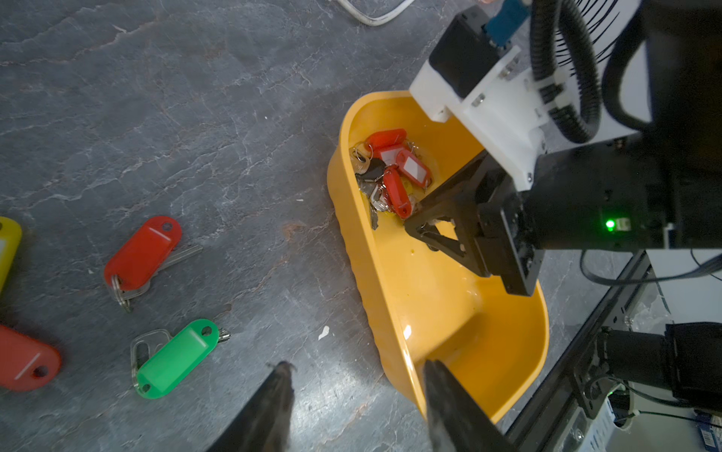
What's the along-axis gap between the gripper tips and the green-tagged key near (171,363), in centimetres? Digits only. 4.2
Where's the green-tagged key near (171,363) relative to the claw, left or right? left
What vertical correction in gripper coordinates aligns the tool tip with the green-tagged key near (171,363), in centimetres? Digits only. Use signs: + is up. -5.2
